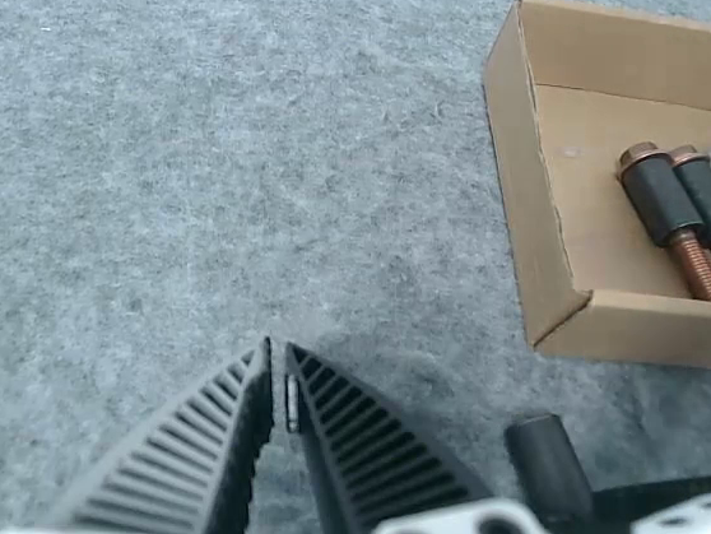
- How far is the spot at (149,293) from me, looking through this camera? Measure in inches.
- 7.7 inches
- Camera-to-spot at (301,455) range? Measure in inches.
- 6.7 inches
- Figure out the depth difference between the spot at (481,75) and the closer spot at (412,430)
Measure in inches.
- 7.5 inches
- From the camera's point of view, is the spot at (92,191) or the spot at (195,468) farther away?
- the spot at (92,191)
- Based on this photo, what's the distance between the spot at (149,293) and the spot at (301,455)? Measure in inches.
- 3.0 inches
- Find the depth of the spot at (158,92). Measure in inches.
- 9.8 inches
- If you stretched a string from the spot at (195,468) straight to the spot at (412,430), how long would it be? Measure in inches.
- 1.4 inches
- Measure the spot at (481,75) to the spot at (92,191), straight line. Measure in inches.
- 7.4 inches
